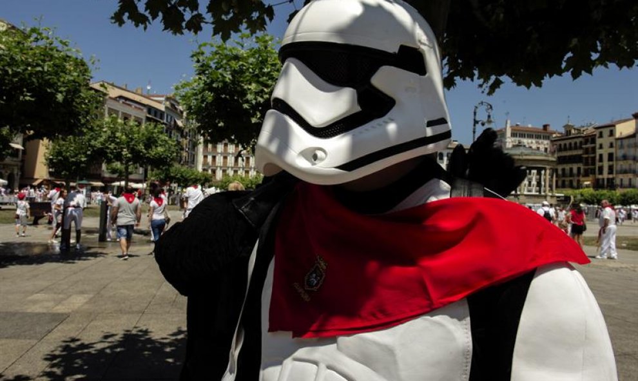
Find the depth of the helmet mouth vent. Tell me briefly.
Roughly 91.8 cm.

The helmet eye slit — depth? Tell me briefly.
Close to 94.6 cm.

